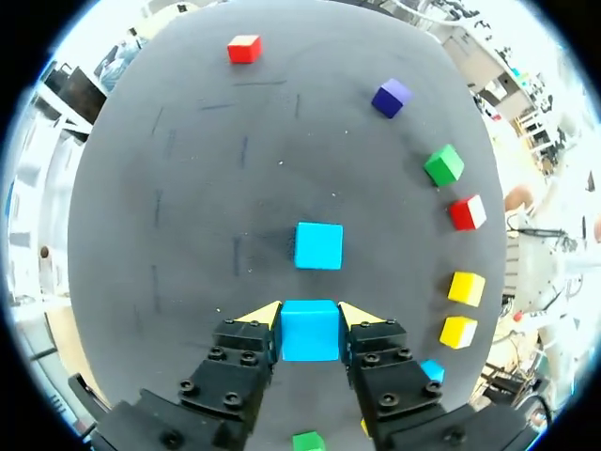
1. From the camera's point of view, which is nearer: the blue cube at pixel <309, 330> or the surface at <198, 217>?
The blue cube at pixel <309, 330>.
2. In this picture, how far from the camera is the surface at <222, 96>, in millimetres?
162 millimetres.
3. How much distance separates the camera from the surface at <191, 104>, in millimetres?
157 millimetres.
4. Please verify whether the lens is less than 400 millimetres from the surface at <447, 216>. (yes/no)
Yes.
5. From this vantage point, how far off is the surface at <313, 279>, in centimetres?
15.7 centimetres.
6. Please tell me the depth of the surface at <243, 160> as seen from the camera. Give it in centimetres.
15.9 centimetres.
